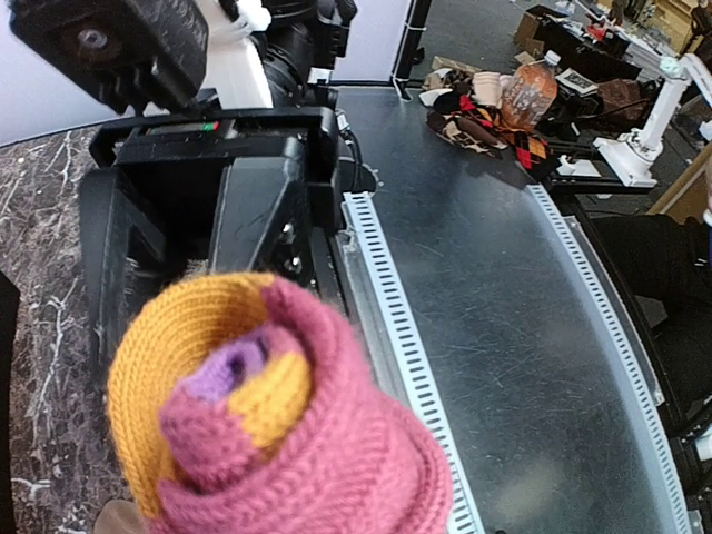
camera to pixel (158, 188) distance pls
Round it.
13 centimetres
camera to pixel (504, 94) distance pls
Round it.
73 centimetres
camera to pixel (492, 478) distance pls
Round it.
38 centimetres
